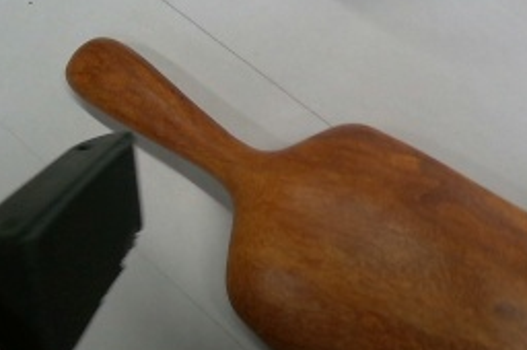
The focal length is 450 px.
Before I do anything, I need to know how wide the handle at pixel [112, 77] is.
2.2 centimetres.
I want to know how far the wooden paddle at pixel [398, 278] is from the camera.
13.5 centimetres.
